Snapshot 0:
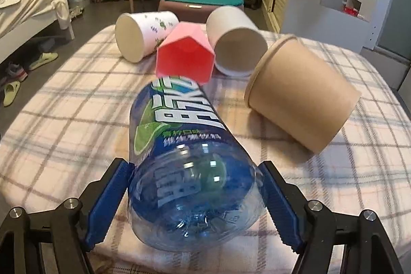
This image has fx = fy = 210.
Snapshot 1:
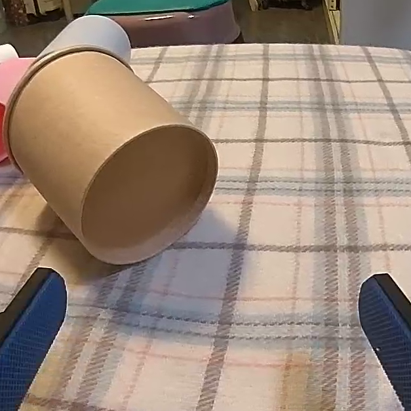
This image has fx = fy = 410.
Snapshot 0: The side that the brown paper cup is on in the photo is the right.
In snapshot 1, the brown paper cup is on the left.
